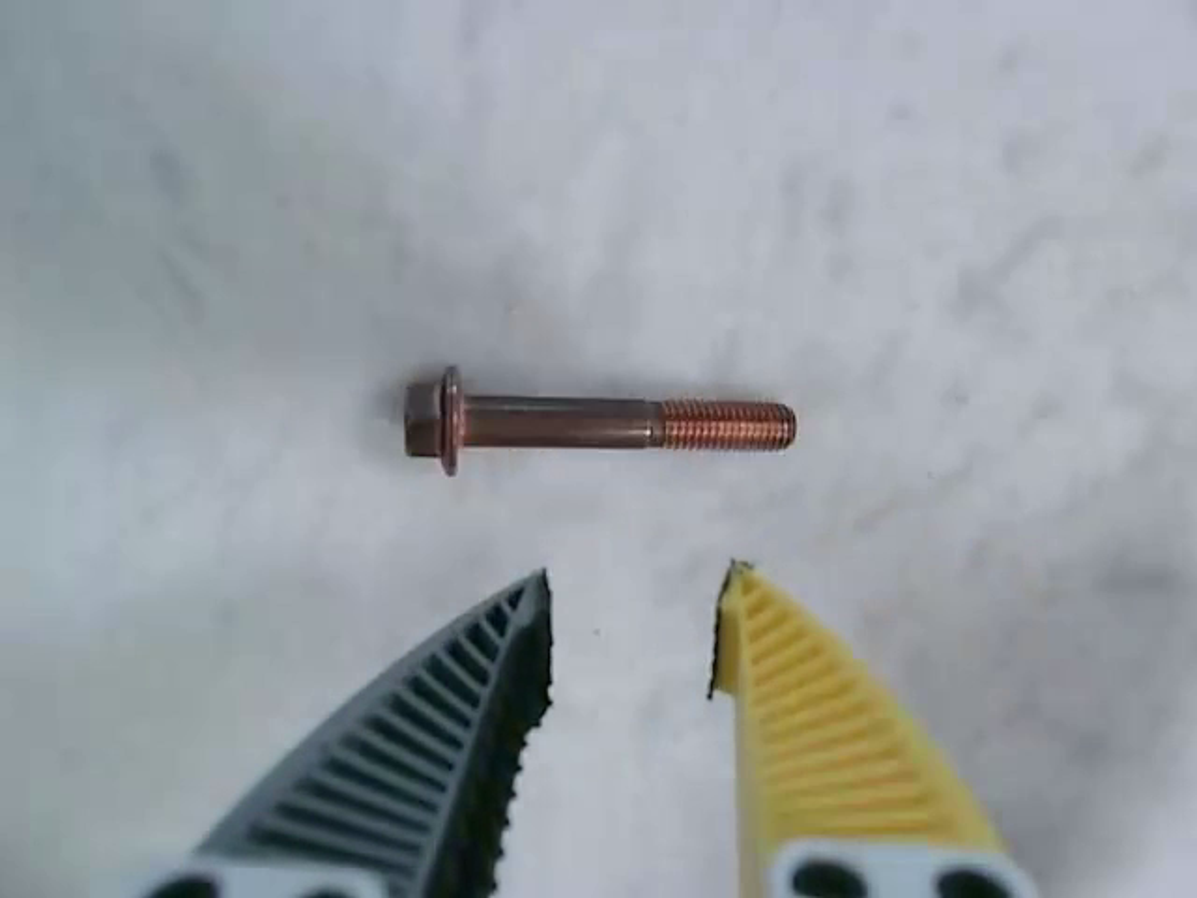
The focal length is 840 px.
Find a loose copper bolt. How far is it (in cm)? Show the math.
Location: (599, 420)
Edges: (405, 424), (740, 399)
Span in the image = sqrt((740 - 405)^2 + (424 - 399)^2) = 336 px
Actual span: about 7.0 cm
Distance = focal length * actual span / span in the image = 840 * 7.0 / 336 = 17.5 cm
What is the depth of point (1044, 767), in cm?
20.5
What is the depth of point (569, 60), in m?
0.17
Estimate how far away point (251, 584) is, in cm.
17.5
